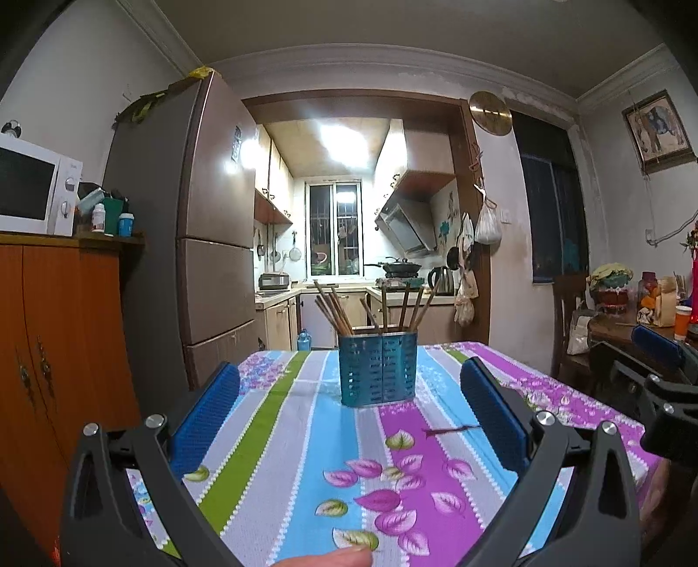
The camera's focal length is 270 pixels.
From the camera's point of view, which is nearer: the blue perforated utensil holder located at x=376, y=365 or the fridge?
blue perforated utensil holder
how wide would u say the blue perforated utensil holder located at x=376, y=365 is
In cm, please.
14.2
